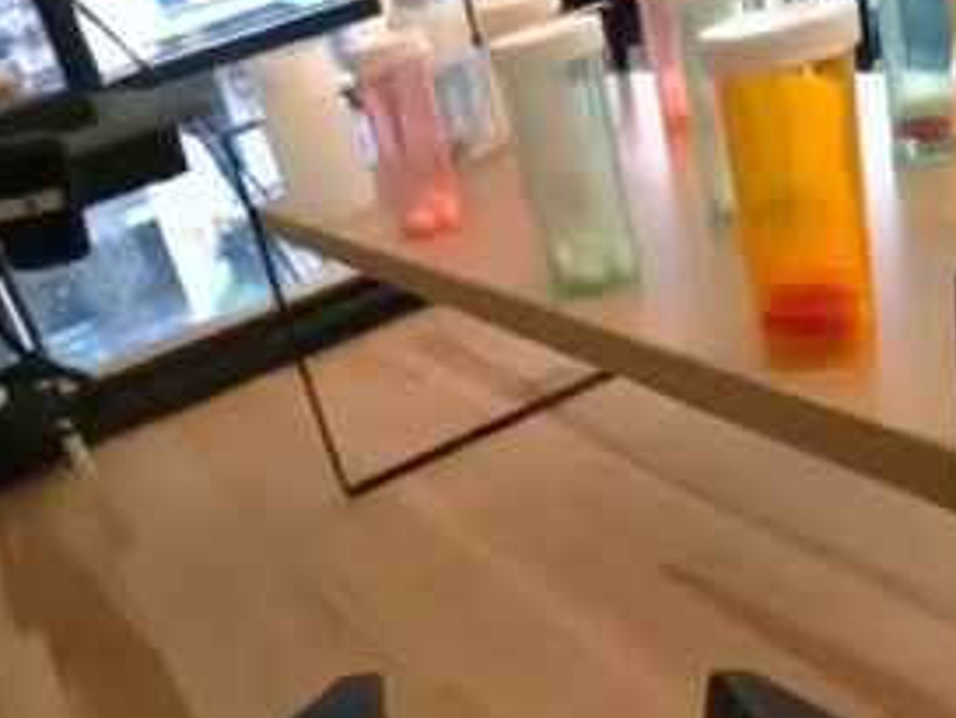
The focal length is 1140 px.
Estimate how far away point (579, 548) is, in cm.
47.2
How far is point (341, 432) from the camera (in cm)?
64.5
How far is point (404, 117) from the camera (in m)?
0.356
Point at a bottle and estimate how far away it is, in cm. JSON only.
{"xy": [548, 61], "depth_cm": 25.8}
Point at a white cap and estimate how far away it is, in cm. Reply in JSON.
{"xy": [779, 36], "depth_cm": 18.9}
